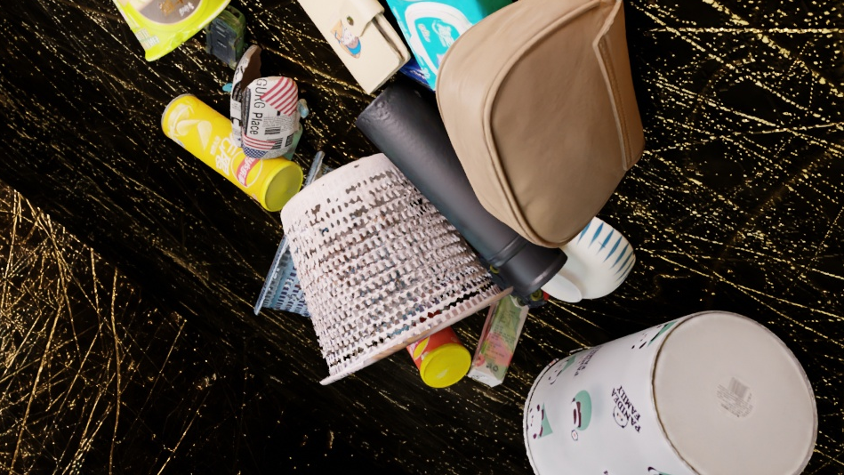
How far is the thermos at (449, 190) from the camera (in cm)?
82.0
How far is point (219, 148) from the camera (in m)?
1.06
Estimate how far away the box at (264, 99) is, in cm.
96.4
